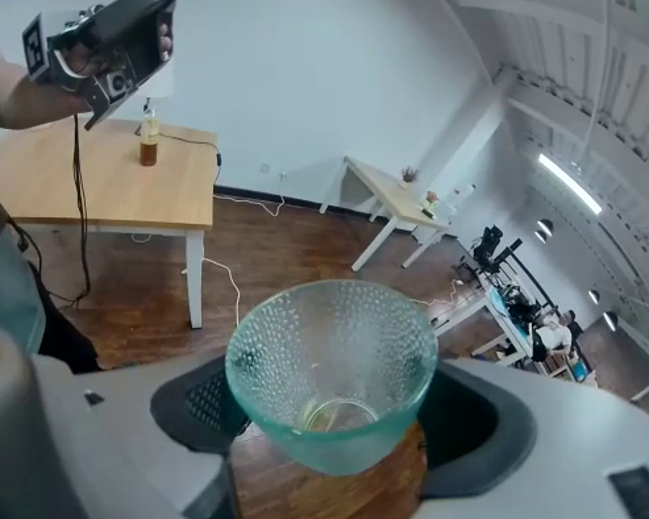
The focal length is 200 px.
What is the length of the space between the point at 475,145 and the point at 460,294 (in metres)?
2.114

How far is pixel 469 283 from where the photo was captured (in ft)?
9.947

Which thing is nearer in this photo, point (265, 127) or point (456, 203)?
point (265, 127)

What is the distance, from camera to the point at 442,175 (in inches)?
87.78

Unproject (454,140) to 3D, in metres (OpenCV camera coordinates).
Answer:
(1.600, -1.472, 1.929)

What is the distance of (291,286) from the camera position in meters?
1.392

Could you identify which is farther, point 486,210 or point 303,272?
point 486,210

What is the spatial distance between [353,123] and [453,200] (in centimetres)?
205.6

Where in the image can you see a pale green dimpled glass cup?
[331,368]

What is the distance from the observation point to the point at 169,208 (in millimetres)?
460

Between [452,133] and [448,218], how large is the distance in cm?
125.4

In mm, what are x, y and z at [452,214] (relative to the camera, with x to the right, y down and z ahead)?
(1949, -689, 2650)

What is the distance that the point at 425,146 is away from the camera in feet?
6.789

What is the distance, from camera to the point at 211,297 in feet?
3.491

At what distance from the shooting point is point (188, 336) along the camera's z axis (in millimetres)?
866

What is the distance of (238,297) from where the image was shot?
1150 millimetres

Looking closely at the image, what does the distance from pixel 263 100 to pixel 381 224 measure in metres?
2.159

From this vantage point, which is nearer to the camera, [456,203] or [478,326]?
[478,326]
